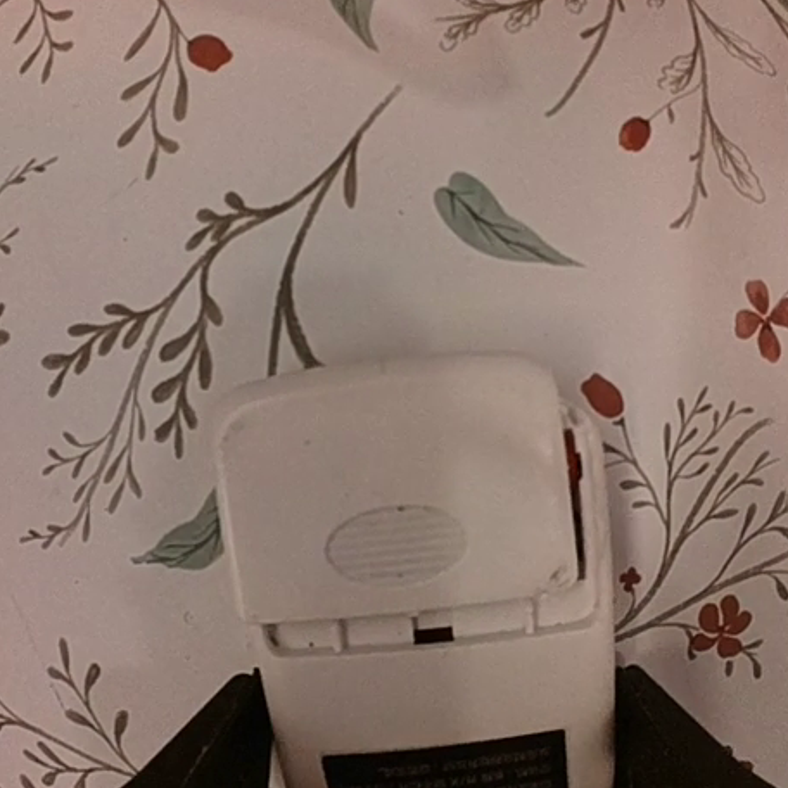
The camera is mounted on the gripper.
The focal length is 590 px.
**How big is the gap between the gripper tips and the black label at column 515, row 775 (cm)?**
2.1

